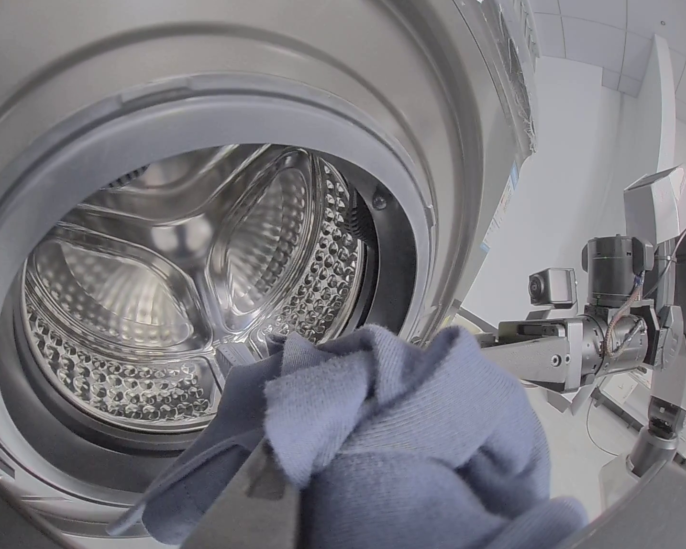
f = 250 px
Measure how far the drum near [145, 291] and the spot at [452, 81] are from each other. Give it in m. 0.45 meters
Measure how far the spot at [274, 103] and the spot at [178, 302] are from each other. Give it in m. 0.40 meters
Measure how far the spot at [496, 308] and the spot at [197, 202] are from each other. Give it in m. 2.52 meters
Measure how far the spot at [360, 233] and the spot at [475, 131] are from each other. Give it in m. 0.13 meters
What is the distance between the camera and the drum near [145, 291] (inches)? Approximately 12 inches.
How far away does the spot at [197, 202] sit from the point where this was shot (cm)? That's 31 centimeters.
